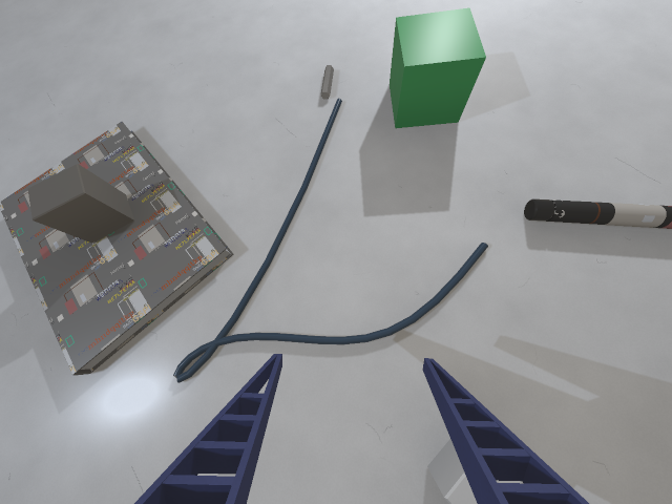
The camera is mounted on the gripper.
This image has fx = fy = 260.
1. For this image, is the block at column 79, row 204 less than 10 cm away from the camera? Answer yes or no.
No
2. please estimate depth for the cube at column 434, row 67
17.1 cm
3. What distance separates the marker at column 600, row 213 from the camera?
16.2 cm
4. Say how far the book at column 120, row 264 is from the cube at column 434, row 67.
25.5 cm
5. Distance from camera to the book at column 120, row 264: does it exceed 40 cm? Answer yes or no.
No
